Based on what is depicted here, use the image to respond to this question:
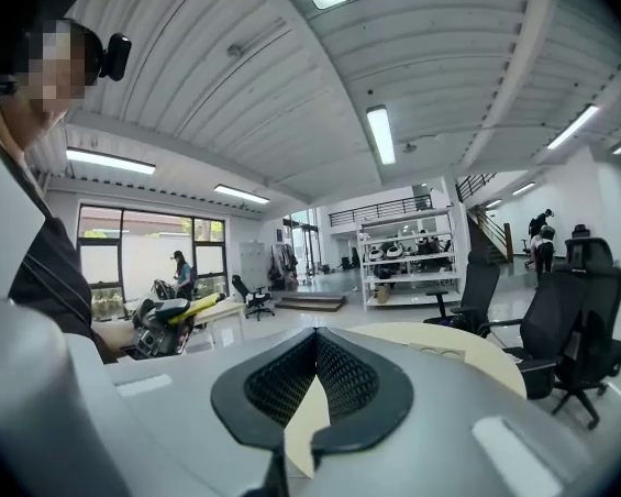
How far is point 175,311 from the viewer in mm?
267

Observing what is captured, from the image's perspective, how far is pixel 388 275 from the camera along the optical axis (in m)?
3.141

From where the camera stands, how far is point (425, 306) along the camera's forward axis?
2777 mm

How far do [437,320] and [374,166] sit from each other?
2.525 meters

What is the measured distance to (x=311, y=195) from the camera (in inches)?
166.19

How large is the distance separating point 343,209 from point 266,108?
224.48 inches

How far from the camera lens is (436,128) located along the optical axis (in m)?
1.707

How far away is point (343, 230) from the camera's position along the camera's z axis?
6.430 metres

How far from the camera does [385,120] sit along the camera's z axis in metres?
1.302

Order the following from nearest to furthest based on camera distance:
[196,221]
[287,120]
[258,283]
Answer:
[287,120]
[196,221]
[258,283]

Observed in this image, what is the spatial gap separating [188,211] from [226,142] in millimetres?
2549

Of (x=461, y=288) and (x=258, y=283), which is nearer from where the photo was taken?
(x=461, y=288)

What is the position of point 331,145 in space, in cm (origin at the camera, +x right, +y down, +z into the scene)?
(30.6, -156.0, 225.4)

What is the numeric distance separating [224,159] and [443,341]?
3.168 metres

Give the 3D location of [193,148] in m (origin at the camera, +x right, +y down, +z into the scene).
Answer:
(-1.599, -1.348, 1.796)

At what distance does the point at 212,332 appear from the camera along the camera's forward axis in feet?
7.774

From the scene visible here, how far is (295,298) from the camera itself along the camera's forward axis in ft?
14.707

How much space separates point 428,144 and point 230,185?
378.9 cm

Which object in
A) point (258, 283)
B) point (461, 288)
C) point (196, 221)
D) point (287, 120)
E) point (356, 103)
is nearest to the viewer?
point (356, 103)

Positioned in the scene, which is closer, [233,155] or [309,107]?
[309,107]

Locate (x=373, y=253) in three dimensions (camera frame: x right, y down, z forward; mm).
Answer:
(1344, 107, 3403)

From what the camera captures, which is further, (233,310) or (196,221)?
(196,221)

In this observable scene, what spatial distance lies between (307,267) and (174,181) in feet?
15.143
